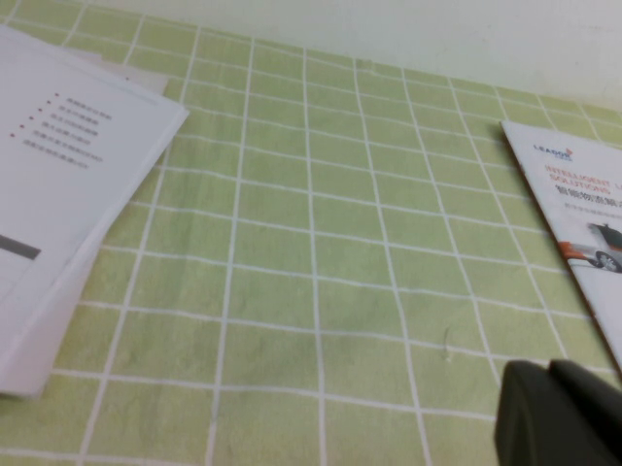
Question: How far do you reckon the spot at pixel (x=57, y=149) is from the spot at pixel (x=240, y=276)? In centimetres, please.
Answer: About 13.3 centimetres apart.

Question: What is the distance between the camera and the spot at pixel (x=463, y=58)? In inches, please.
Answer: Maybe 23.1 inches.

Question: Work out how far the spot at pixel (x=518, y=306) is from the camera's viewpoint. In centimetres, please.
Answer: Approximately 36.9 centimetres.

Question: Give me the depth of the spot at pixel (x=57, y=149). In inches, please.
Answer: 13.7 inches, roughly.

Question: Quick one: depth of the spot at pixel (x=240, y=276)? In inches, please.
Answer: 12.9 inches, roughly.

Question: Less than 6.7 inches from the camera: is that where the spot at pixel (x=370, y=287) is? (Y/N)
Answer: N

